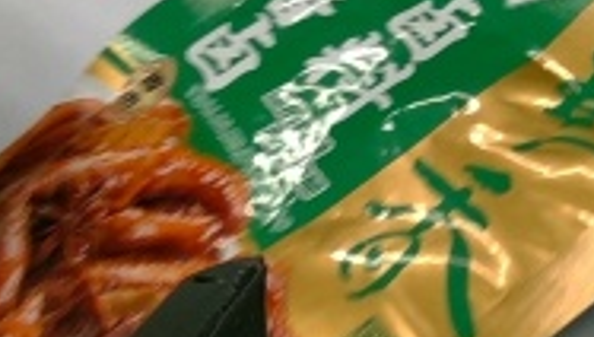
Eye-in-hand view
camera depth of pixel (33, 27) ... 27.5 cm
pixel (52, 154) observed depth ... 22.0 cm
pouch (x, y) ... (455, 109)
